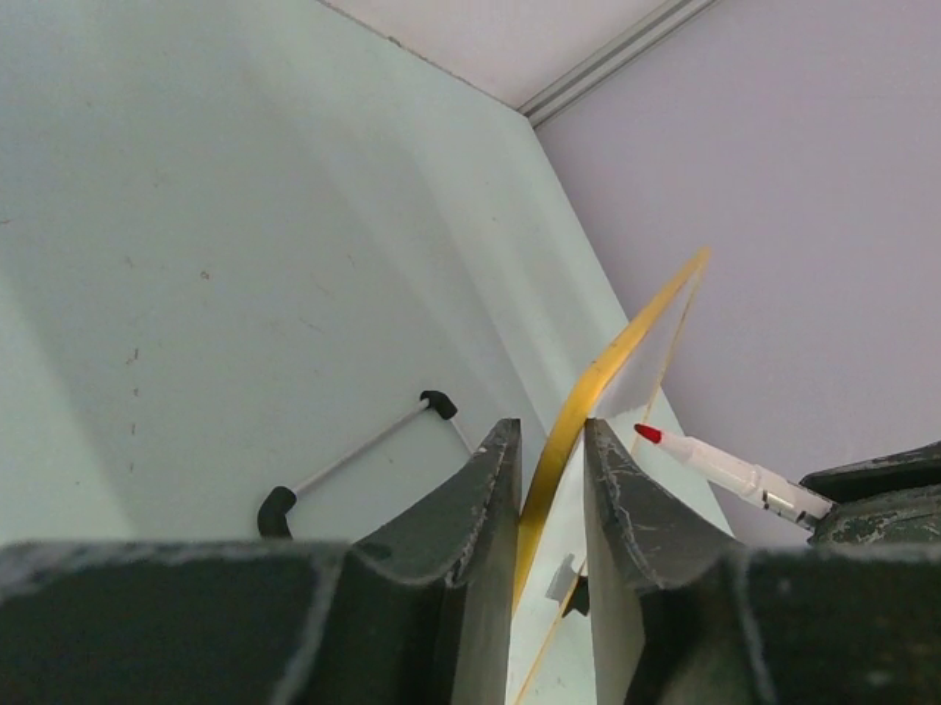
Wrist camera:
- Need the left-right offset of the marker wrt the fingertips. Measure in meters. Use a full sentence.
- Compared with the fingertips, the marker sits off to the side by 0.049 m right.
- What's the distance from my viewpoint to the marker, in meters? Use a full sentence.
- The marker has a depth from the camera of 0.166 m.
